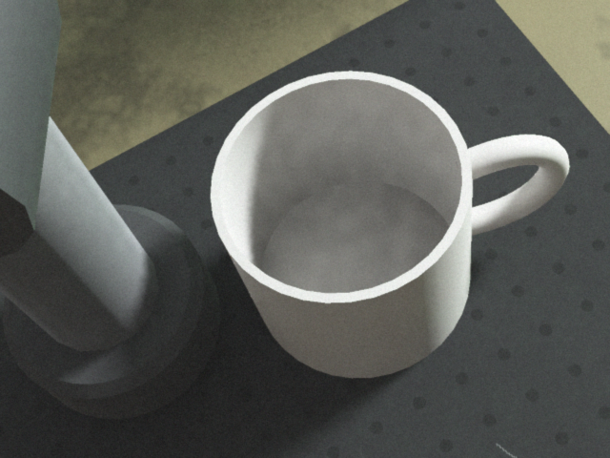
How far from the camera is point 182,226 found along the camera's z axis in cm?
39.0

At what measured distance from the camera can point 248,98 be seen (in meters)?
0.413

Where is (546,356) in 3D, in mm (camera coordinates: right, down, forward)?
(87, 46, 344)

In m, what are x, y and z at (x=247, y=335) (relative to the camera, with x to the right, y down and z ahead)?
(-0.022, 0.041, 0.365)

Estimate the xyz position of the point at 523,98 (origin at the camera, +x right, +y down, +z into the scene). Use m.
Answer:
(0.090, -0.053, 0.393)

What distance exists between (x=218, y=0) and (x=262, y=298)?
0.608 ft

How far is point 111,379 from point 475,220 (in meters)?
0.140

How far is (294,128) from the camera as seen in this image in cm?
33.8

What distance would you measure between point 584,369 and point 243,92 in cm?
18.3

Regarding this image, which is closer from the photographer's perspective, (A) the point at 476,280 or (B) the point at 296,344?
(B) the point at 296,344

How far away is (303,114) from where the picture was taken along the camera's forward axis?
0.334m

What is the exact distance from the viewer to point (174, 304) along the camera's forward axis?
336 mm

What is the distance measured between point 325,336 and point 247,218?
2.24 inches

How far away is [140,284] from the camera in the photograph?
323mm

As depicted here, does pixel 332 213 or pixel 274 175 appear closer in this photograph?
pixel 274 175

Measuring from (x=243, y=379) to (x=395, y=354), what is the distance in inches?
2.39

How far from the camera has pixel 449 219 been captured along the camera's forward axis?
363mm

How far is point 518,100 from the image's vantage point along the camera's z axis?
0.393 meters

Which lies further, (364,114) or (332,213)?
(332,213)

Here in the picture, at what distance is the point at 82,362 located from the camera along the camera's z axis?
1.088 feet

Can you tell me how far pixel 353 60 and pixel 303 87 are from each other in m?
0.099
